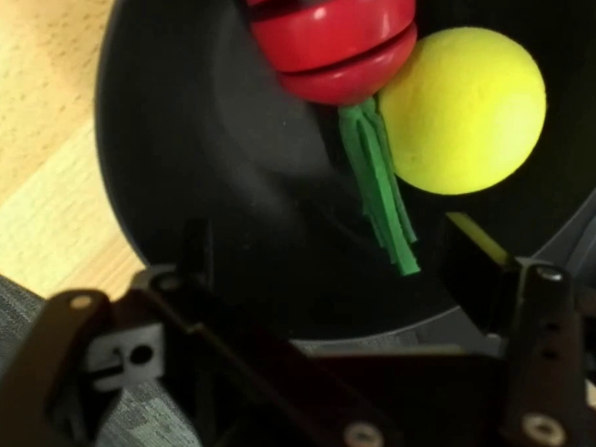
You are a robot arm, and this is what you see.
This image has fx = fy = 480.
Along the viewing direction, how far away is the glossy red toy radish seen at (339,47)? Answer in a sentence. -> The z-distance from the camera to the glossy red toy radish seen at (339,47) is 175 mm.
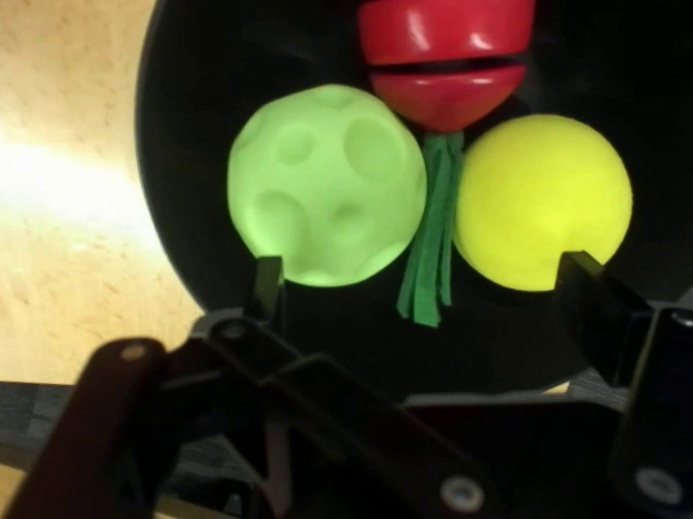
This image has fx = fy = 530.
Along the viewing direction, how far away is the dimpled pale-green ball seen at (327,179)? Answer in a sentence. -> The z-distance from the camera to the dimpled pale-green ball seen at (327,179) is 168 mm.
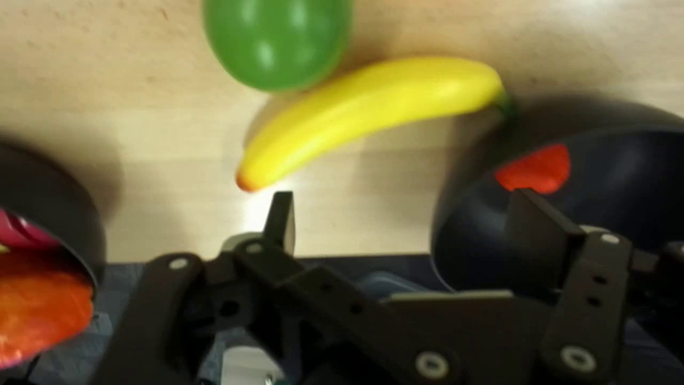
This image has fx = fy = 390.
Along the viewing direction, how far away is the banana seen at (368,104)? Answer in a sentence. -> The z-distance from the camera to the banana seen at (368,104) is 210 mm.
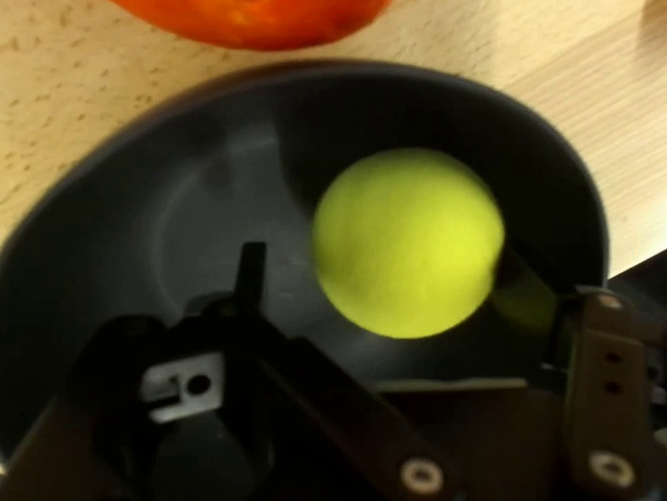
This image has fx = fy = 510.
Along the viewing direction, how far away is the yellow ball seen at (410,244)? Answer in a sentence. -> The z-distance from the camera to the yellow ball seen at (410,244) is 144 mm.
